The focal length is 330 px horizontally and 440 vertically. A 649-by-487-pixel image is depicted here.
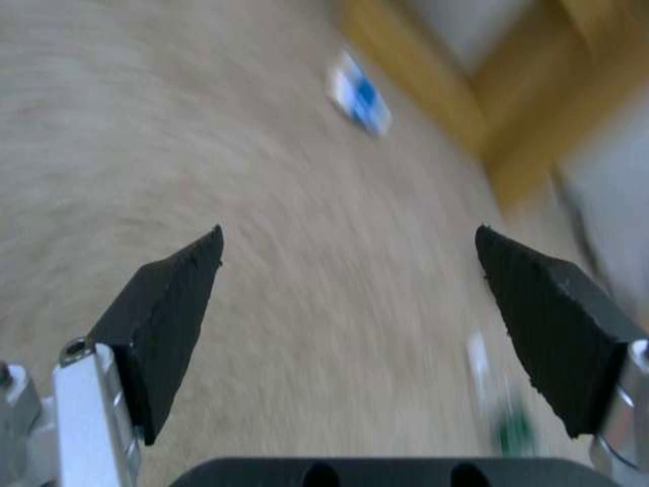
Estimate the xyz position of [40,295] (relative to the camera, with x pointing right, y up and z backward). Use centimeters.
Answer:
(-23.2, -3.2, -26.4)

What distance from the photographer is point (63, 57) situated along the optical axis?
1.206 feet

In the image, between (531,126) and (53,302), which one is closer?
(53,302)

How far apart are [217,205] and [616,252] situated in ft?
5.53

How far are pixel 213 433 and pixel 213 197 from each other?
0.679 ft

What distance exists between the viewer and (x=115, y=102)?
0.38 metres

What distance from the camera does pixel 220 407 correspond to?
30.5cm

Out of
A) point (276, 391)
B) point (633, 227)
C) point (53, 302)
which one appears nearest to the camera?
point (53, 302)

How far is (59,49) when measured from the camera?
1.209 ft

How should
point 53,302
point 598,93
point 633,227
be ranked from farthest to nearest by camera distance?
point 633,227 > point 598,93 > point 53,302

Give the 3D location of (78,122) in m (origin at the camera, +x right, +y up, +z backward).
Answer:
(-0.263, 0.097, -0.344)

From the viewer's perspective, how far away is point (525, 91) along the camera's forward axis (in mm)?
1015

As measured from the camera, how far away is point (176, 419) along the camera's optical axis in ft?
0.92

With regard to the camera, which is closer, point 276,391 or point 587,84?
point 276,391

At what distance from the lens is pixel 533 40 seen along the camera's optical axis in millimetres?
950

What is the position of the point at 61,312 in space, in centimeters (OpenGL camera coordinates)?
(-21.8, -4.3, -26.6)

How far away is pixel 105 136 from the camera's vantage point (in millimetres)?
355

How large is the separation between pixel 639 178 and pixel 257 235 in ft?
5.66

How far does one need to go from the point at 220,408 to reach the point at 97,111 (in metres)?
0.28

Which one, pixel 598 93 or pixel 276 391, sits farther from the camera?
pixel 598 93

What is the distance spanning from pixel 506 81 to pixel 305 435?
1.03 meters

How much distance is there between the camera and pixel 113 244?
31.2 centimetres

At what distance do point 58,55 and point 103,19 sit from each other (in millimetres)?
85
